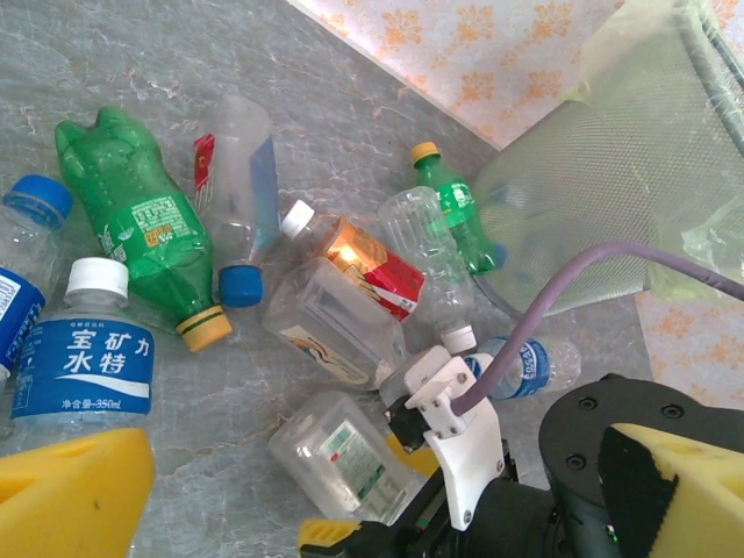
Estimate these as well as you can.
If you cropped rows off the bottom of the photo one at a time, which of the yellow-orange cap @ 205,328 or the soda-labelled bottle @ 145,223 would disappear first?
the yellow-orange cap

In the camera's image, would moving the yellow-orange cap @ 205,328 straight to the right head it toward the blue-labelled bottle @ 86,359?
no

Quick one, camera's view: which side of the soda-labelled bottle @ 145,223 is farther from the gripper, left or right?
left

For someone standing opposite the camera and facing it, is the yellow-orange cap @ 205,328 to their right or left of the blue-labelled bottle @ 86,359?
left

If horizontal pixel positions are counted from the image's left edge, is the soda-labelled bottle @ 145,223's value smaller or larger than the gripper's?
smaller

